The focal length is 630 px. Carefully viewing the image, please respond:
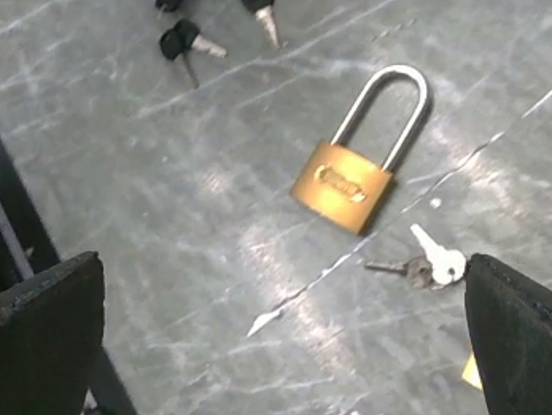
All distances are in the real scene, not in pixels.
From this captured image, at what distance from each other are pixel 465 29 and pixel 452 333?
0.198 meters

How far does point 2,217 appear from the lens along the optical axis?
0.544 metres

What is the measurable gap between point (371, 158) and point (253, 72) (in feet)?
0.380

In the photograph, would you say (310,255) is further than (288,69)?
No

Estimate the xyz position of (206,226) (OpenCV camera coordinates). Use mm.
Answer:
(-50, 14, 457)

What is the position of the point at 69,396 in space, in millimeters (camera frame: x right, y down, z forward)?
(-42, 38, 129)

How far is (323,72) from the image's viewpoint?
442 millimetres

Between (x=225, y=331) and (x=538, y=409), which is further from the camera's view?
(x=225, y=331)

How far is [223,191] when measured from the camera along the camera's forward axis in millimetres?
457

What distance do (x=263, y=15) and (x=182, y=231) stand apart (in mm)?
173

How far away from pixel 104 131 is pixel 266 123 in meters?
0.145

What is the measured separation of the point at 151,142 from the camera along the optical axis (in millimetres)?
491

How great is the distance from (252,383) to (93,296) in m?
0.295

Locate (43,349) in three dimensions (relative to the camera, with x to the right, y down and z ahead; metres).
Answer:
(-0.043, 0.026, 0.118)

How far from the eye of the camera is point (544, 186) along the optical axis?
0.369m

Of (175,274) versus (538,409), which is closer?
(538,409)

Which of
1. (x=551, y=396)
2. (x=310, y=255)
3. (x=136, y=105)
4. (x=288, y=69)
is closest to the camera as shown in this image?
(x=551, y=396)

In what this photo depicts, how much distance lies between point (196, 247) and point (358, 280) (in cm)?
12.4

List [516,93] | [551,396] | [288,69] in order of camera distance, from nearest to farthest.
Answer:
[551,396] → [516,93] → [288,69]

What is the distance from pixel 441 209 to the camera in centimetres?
39.1

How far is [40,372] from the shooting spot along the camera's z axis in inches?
4.59

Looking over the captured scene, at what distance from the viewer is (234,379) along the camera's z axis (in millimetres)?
426

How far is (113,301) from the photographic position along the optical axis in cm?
47.7
